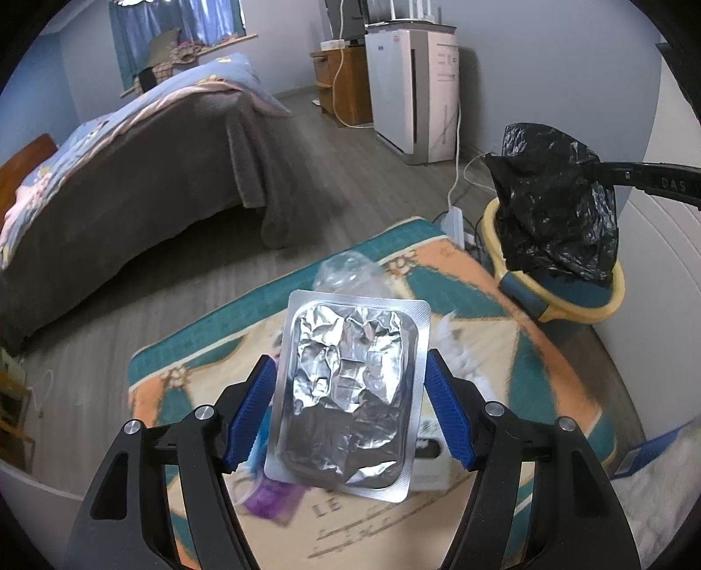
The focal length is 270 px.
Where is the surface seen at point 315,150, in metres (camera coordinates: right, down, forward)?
(-0.176, -0.683, 1.191)

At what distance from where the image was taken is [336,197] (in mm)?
890

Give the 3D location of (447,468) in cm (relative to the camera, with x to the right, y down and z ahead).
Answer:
(8.4, 15.5, 18.5)

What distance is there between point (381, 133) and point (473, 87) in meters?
0.502

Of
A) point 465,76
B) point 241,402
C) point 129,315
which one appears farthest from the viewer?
point 465,76

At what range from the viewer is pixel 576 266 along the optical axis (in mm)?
144

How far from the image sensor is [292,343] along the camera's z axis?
12.1cm

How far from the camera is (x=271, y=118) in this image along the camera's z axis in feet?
2.039

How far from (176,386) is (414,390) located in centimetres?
30.2

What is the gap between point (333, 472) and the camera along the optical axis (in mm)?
97

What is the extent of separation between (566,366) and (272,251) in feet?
2.409

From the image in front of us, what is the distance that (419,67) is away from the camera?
2.220 ft

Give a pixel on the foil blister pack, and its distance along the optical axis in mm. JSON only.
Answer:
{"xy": [348, 395], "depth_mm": 109}

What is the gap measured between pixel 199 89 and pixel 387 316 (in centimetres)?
70.7

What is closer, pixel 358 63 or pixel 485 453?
pixel 485 453

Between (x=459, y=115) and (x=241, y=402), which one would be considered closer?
(x=241, y=402)

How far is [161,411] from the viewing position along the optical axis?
24.8cm

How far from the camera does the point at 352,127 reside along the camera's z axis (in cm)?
136.5

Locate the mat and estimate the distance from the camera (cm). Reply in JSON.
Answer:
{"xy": [504, 333], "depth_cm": 26.5}
